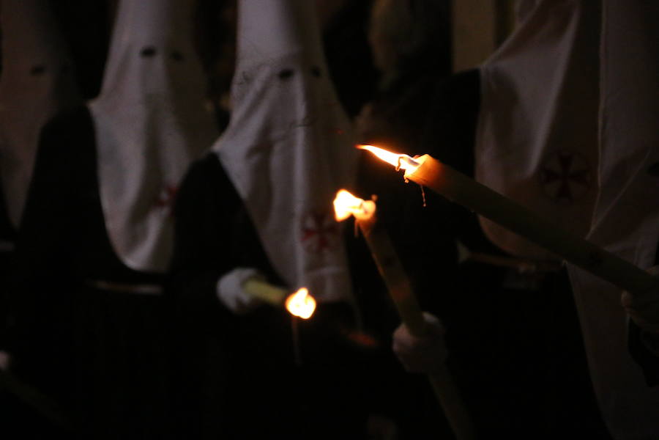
**Question:** What's the actual width across the white glove at (421, 347)? A rough figure will do.
**Answer:** I'd put it at 0.1 m.

**Question:** How wide does the red cross emblem at (565, 177) measure? A rough figure will do.
**Answer:** 0.1 m, roughly.

**Question:** The candle flame at (393, 158) is how far from the camera? A rough figure will do.
**Answer:** The camera is 1.2 m from the candle flame at (393, 158).

